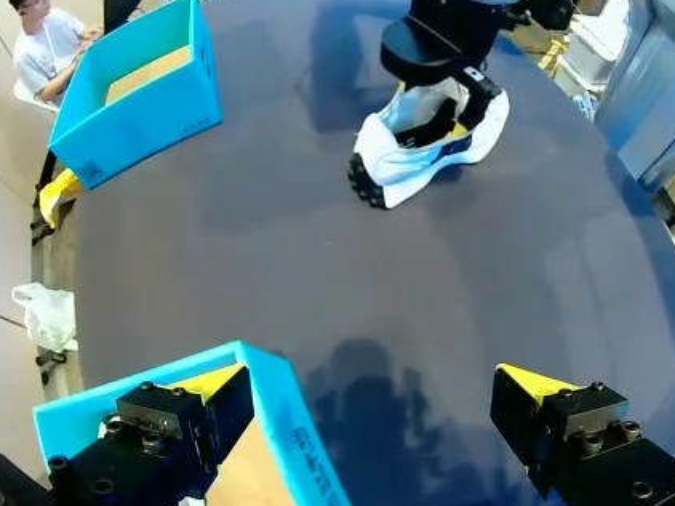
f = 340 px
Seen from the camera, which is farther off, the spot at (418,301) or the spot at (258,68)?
I think the spot at (258,68).

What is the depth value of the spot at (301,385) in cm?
About 36.4 cm.

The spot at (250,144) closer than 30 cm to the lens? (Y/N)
N

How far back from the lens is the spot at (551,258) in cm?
38.8 cm or so.

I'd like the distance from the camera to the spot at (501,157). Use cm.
Looks like 45.7 cm.

